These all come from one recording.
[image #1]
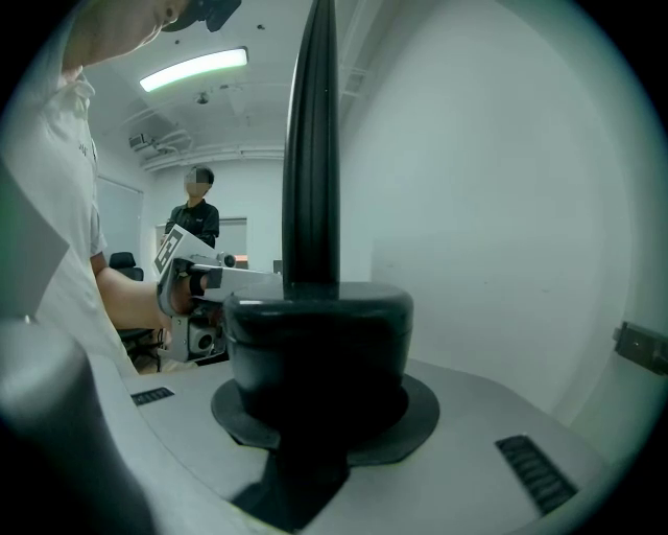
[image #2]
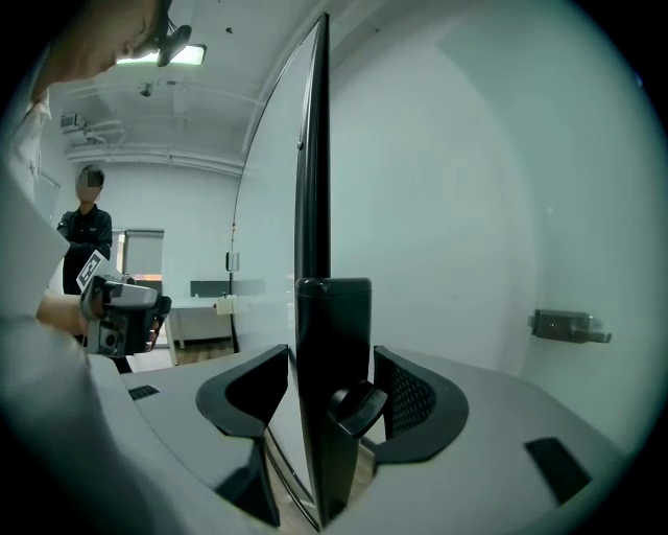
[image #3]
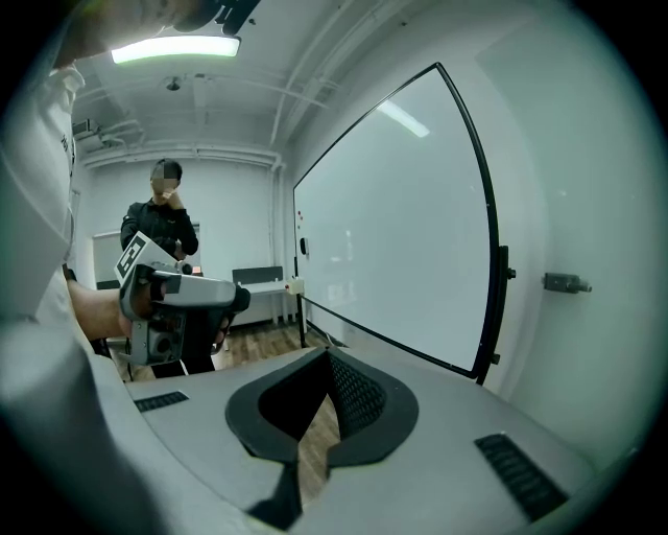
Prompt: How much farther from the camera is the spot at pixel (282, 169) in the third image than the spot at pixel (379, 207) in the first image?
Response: 1.228 m

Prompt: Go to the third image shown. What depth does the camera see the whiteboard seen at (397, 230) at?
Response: ~0.475 m

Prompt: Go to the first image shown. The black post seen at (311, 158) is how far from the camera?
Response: ~0.066 m

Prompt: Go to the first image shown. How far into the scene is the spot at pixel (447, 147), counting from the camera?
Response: ~0.587 m

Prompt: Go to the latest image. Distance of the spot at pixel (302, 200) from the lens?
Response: ~1.064 m

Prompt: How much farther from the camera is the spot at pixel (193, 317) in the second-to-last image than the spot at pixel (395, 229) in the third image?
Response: 1.408 m

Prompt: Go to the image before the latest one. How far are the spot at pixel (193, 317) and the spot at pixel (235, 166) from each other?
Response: ~2.474 m

